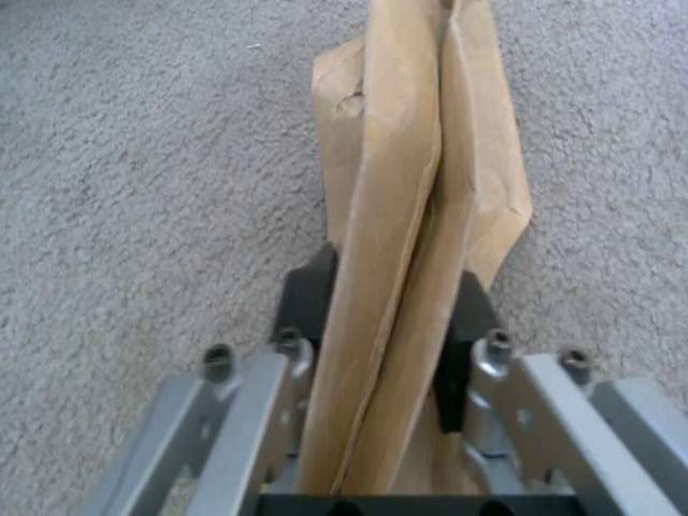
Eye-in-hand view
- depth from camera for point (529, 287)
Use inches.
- That's 5.5 in.
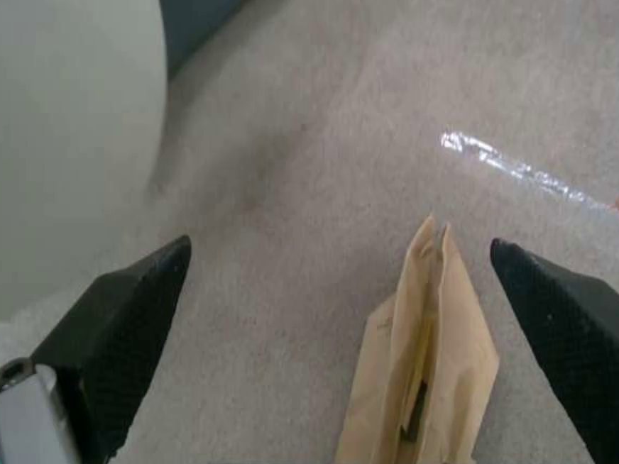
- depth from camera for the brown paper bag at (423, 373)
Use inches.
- That's 10.3 in.
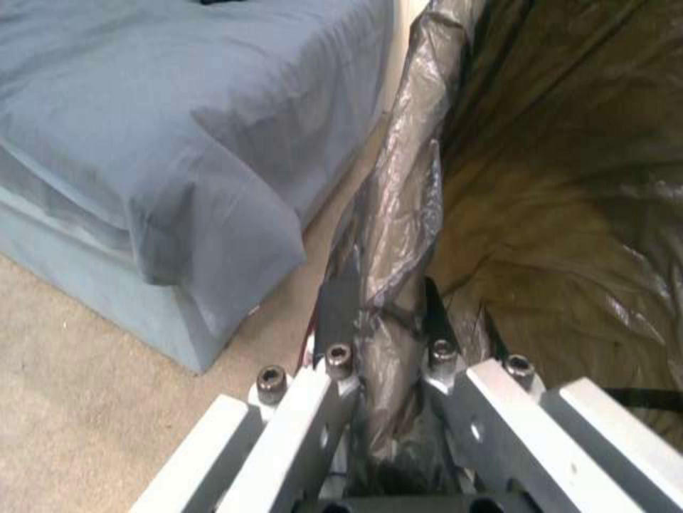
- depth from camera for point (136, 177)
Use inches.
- That's 12.5 in.
